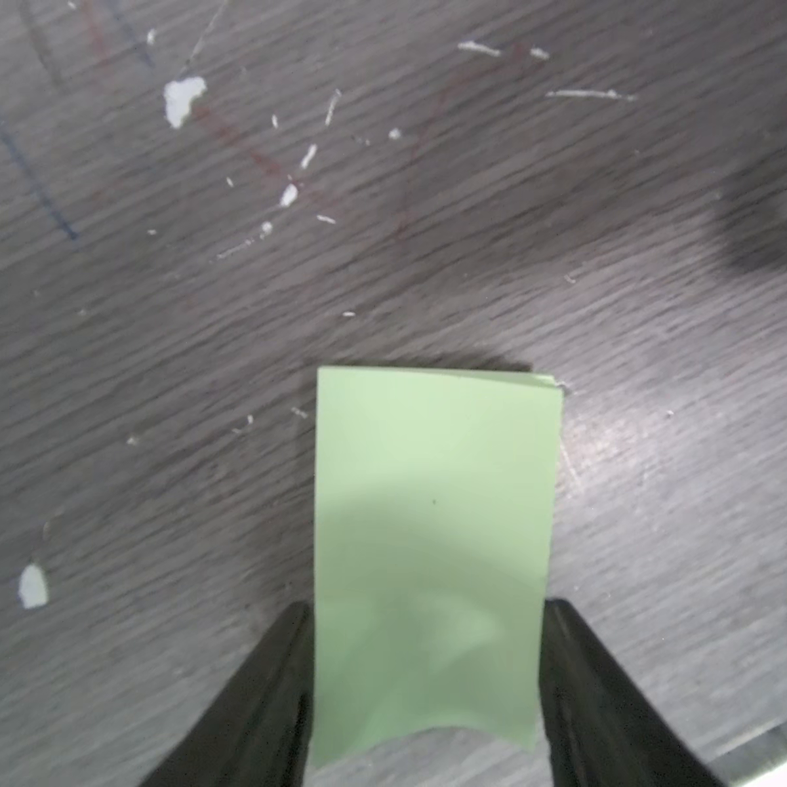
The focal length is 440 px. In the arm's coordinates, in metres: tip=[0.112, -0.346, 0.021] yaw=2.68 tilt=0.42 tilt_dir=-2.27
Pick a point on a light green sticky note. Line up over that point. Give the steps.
Light green sticky note: at (436, 446)
Going straight down, the gripper lands at: (420, 626)
Error right in the picture ≈ 0.003 m
Error up in the picture ≈ 0.038 m
Picture right, in the arm's axes = (cos(yaw), sin(yaw)) = (cos(2.68), sin(2.68)) = (-0.895, 0.445)
Picture up, in the arm's axes = (-sin(yaw), cos(yaw)) = (-0.445, -0.895)
Move = error right × picture right + error up × picture up = 0.003 × (-0.895, 0.445) + 0.038 × (-0.445, -0.895) = (-0.020, -0.033) m
New position = tip + move = (0.112, -0.346) + (-0.020, -0.033) = (0.092, -0.379) m
Length of the move = √((-0.020)² + (-0.033)²) = 0.039 m
Lined up to begin with (within 0.02 m)? 0.039 ≥ 0.02, so no
